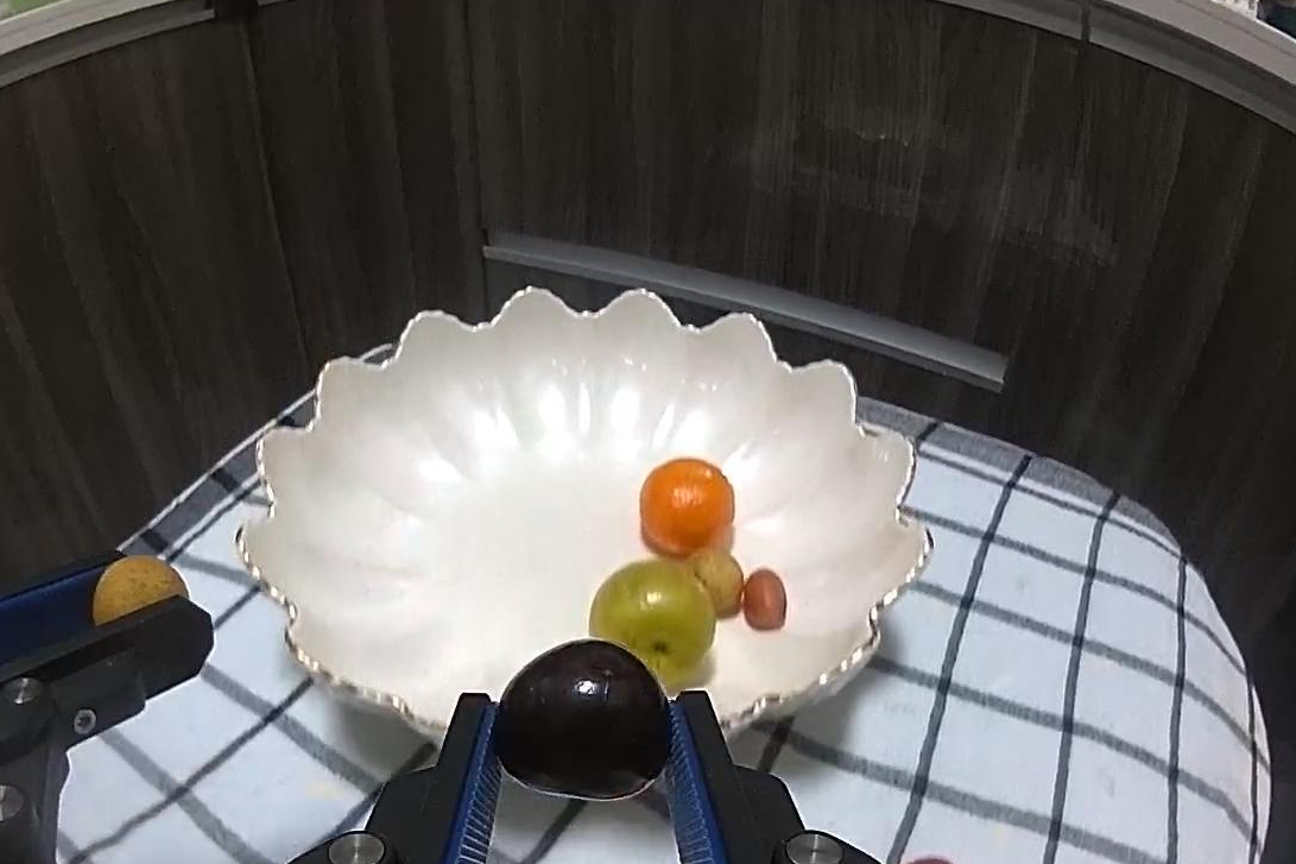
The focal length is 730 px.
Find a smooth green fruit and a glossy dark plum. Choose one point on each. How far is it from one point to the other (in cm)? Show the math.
Smooth green fruit: pixel (653, 607), depth ≈ 25.9 cm
Glossy dark plum: pixel (581, 725), depth ≈ 10.5 cm
Gap across the image ≈ 2.6 cm
Depth gap = 25.9 - 10.5 = 15.4 cm
Straight-line distance = sqrt(gap across the image^2 + depth gap^2) = sqrt(2.6^2 + 15.4^2) = 15.6 cm
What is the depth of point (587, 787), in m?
0.11
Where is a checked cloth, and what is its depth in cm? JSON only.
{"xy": [1049, 714], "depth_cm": 26.4}
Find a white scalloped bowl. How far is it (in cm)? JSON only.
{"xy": [442, 531], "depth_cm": 35.0}
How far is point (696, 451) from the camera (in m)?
0.39
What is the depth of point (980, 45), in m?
0.43
